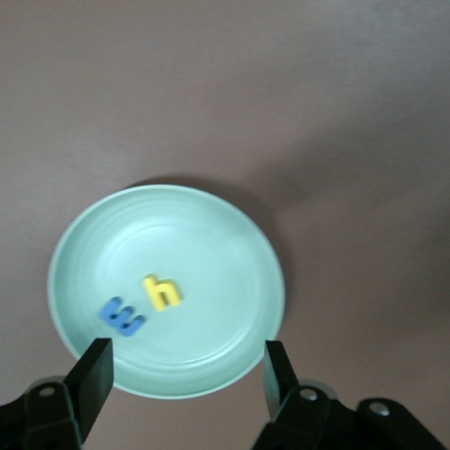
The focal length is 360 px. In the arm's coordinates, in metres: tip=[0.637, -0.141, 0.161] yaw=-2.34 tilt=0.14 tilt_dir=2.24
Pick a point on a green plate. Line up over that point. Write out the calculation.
Green plate: at (217, 234)
Spot straight below the gripper: (202, 257)
Offset right in the image ≈ 0.014 m
Offset up in the image ≈ 0.022 m
Image right, in the arm's axes = (cos(yaw), sin(yaw)) = (cos(-2.34), sin(-2.34)) = (-0.696, -0.718)
Image up, in the arm's axes = (-sin(yaw), cos(yaw)) = (0.718, -0.696)
Move = offset right × image right + offset up × image up = 0.014 × (-0.696, -0.718) + 0.022 × (0.718, -0.696) = (0.006, -0.025) m
Target = tip + move = (0.637, -0.141) + (0.006, -0.025) = (0.643, -0.166) m
Distance to move = √(0.006² + (-0.025)²) = 0.026 m
Lined up already (within 0.02 m)? 0.026 ≥ 0.02, so no
